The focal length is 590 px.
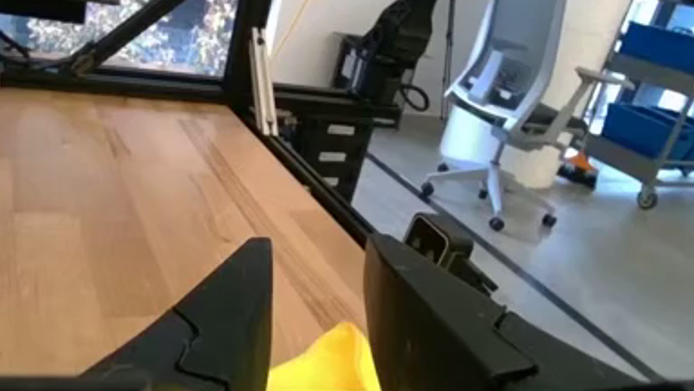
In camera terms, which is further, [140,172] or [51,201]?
[140,172]

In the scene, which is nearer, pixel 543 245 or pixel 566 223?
pixel 543 245

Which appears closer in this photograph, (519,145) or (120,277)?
(120,277)

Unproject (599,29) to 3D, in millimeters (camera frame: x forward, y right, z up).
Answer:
(2600, 1055, 705)

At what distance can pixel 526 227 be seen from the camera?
2.719m

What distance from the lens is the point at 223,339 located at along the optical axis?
0.067m

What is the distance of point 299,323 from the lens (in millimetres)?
407

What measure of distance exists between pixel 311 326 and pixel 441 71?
3.323 m

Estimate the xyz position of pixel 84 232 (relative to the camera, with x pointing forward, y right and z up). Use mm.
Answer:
(428, -202, -29)

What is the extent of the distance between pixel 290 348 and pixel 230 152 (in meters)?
0.327

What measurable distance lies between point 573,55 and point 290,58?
57.73 inches

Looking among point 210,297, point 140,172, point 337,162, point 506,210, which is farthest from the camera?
point 506,210

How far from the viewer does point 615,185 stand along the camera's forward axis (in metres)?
3.718

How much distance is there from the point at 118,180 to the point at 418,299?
1.619ft

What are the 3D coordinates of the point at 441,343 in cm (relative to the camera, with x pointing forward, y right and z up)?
(7.2, 1.1, -1.7)

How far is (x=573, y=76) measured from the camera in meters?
2.686

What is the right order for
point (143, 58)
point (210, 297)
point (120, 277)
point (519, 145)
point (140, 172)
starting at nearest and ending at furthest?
point (210, 297), point (120, 277), point (140, 172), point (143, 58), point (519, 145)

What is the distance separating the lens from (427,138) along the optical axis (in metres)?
3.563

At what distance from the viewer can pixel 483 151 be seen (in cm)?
300.4

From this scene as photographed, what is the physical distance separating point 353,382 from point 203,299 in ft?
0.911

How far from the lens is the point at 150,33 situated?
2.538 feet

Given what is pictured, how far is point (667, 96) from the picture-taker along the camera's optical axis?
3205 millimetres

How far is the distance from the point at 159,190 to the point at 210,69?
0.335 meters
